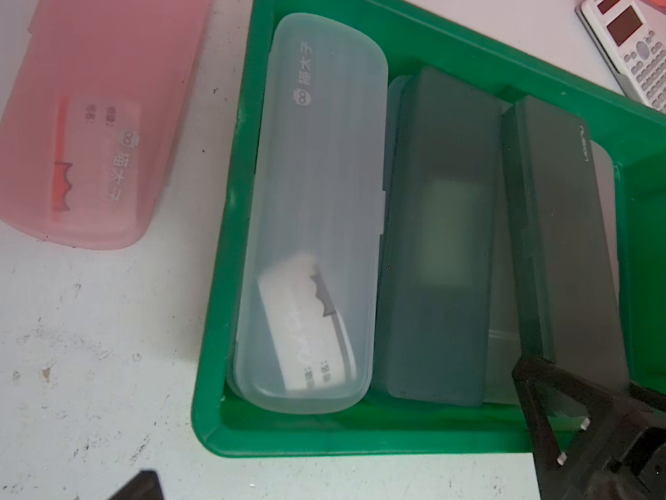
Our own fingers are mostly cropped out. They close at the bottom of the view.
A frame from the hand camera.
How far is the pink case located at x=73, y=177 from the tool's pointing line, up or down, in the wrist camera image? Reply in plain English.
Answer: 1.9 centimeters up relative to the gripper axis.
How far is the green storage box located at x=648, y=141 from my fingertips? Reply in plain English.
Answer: The green storage box located at x=648, y=141 is 39.4 centimeters away.
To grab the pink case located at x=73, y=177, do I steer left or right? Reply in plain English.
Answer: From what I can see, left.
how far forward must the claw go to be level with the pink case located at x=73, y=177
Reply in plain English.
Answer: About 15.0 centimeters along the axis.
